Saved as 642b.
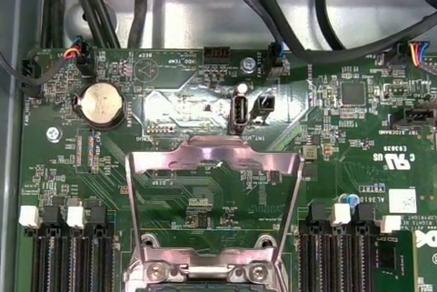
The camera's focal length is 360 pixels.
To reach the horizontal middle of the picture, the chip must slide left.
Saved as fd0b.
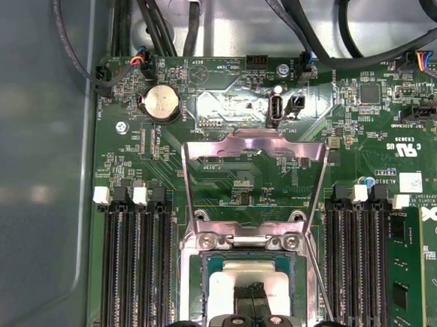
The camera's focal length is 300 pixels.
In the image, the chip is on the right.
